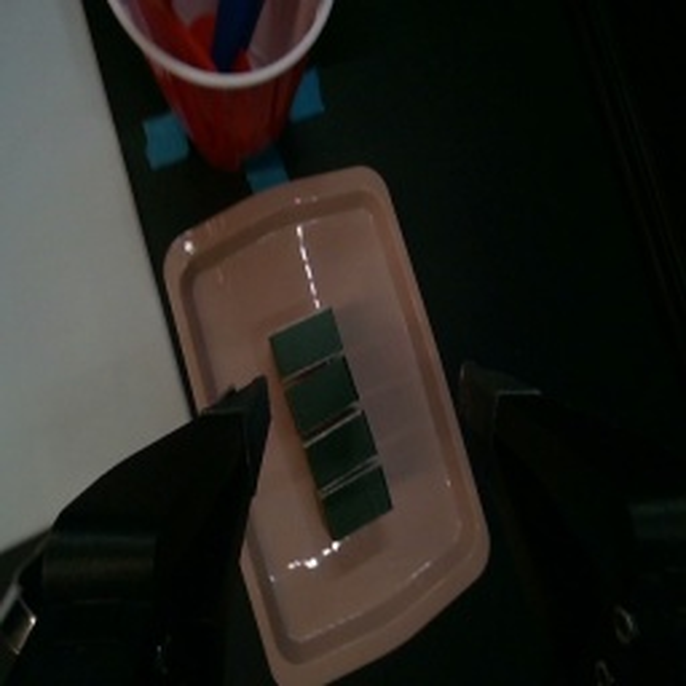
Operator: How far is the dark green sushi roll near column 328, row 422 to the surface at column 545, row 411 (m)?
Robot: Going straight from the dark green sushi roll near column 328, row 422 to the surface at column 545, row 411 covers 0.160 m.
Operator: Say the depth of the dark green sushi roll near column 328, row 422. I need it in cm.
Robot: Along the camera's viewing axis, the dark green sushi roll near column 328, row 422 is 25.1 cm out.
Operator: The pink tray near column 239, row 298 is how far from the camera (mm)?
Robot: The pink tray near column 239, row 298 lies at roughly 271 mm from the camera.
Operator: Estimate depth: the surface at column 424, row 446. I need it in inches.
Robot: The range from the camera to the surface at column 424, row 446 is 11.1 in.
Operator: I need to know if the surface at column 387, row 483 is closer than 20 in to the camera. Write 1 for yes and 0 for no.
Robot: 1
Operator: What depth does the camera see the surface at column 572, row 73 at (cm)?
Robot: The surface at column 572, row 73 lies at roughly 34.6 cm from the camera.
